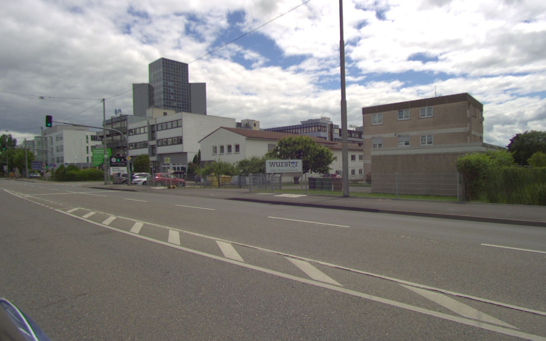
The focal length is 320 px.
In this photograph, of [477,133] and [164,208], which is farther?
[477,133]

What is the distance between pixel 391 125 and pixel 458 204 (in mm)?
26186

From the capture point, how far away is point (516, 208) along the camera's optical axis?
395 inches

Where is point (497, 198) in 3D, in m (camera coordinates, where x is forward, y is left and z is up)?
(12.02, -8.62, -1.06)

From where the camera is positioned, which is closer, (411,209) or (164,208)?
(411,209)

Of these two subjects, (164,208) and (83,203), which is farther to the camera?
(83,203)

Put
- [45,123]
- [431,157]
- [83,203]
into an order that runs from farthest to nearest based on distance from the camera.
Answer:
[45,123] > [431,157] > [83,203]

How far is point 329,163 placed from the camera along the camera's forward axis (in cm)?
4172

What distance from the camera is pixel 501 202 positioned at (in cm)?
1194

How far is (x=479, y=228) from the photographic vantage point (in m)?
7.77

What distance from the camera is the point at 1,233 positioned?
8.13 metres

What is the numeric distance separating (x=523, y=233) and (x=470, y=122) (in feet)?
98.2

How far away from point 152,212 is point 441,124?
99.9 ft

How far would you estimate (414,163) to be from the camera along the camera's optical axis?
18.4 meters

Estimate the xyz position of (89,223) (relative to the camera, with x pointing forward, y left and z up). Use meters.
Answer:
(9.39, 5.35, -1.51)

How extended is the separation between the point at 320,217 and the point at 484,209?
5233mm

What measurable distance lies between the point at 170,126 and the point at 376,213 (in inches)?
2640

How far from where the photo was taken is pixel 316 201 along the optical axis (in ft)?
46.7

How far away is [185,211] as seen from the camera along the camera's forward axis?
1228 centimetres

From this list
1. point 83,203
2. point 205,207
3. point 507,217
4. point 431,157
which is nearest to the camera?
point 507,217

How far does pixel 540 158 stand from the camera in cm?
5366

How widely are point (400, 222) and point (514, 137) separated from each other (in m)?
87.3

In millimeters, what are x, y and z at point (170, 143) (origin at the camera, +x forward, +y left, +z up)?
(70256, 22529, 5829)
